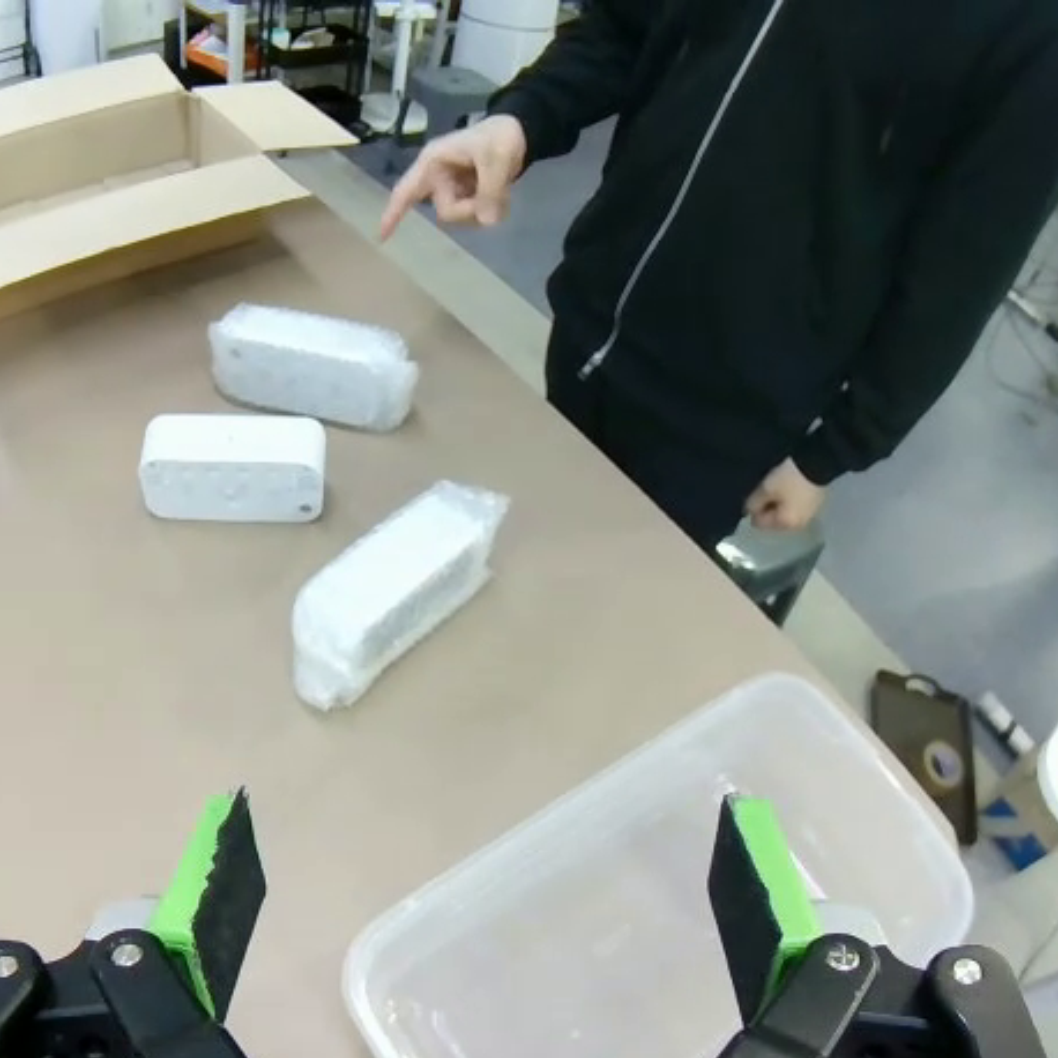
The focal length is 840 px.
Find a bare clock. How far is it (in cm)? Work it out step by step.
Position in the image: (232, 470)
Endpoints: (139, 468), (324, 468)
Size in pixels = 324 - 139 = 185 px
True size ≈ 13.5 cm
Depth = focal length * true size / size in pixels = 840 * 13.5 / 185 = 61.3 cm
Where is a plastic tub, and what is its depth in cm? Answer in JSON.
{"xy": [622, 927], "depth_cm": 47.6}
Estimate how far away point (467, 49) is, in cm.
286.9
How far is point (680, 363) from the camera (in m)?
0.761
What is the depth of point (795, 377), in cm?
71.1
